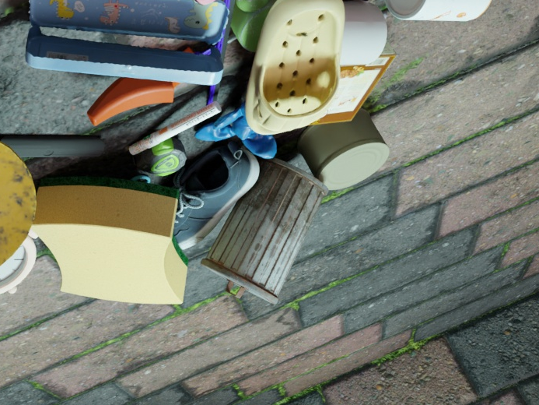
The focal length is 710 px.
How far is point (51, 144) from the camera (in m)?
0.924
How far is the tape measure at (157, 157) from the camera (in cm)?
101.8
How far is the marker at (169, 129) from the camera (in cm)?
97.0
